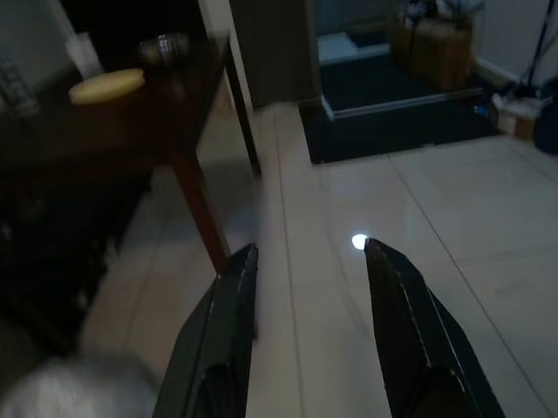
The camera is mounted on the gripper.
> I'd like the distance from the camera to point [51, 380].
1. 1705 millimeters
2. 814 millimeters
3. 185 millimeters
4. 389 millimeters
2.
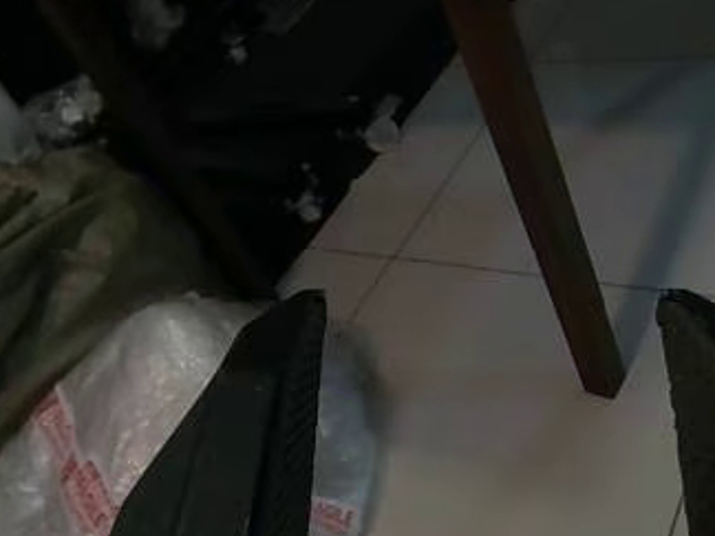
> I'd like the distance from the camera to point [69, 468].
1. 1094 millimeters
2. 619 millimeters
1.
